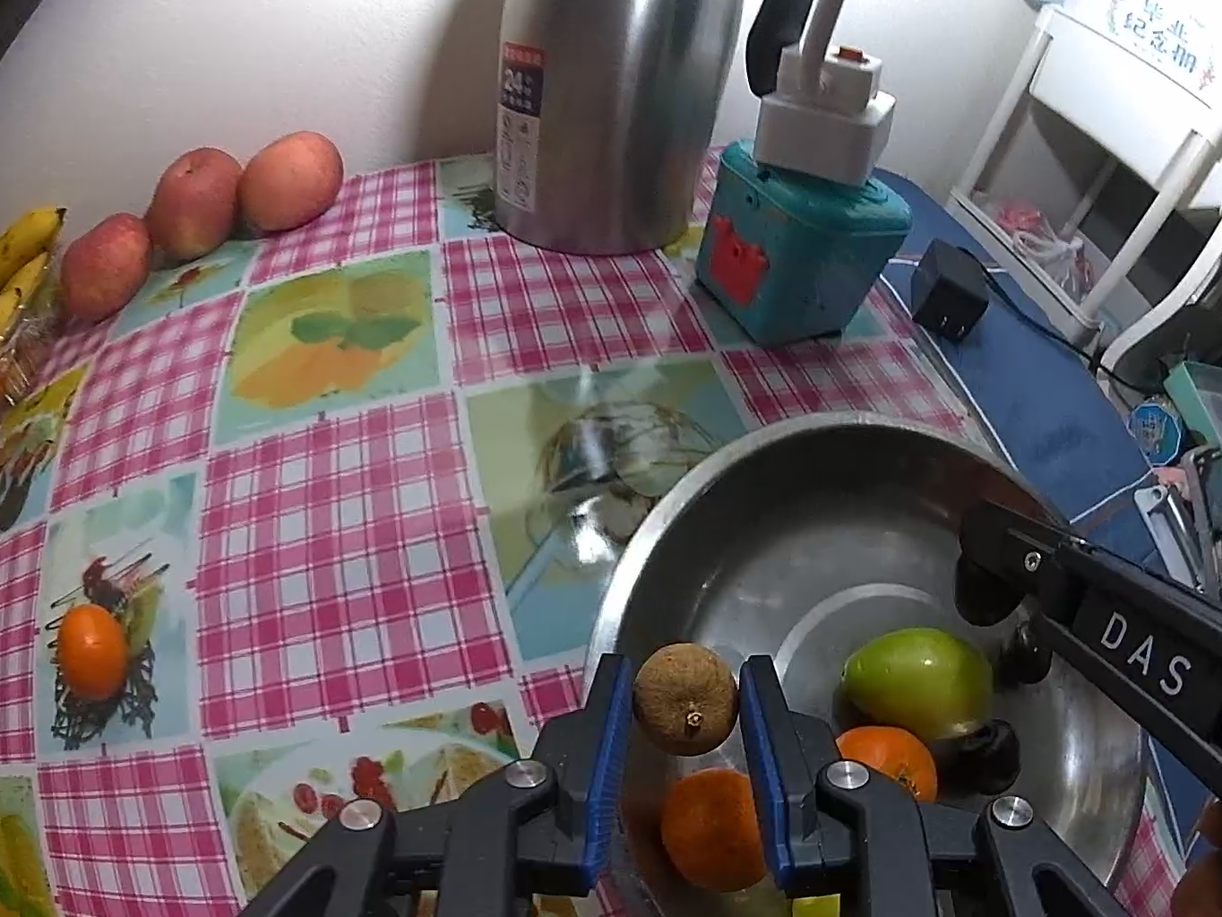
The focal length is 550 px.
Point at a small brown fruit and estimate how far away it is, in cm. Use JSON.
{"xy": [686, 696], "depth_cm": 11.3}
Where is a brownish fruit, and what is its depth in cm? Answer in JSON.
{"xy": [288, 186], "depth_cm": 22.6}
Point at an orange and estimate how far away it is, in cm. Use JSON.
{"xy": [895, 753], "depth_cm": 14.5}
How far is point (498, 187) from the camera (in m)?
0.26
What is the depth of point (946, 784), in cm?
17.3
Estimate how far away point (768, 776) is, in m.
0.07
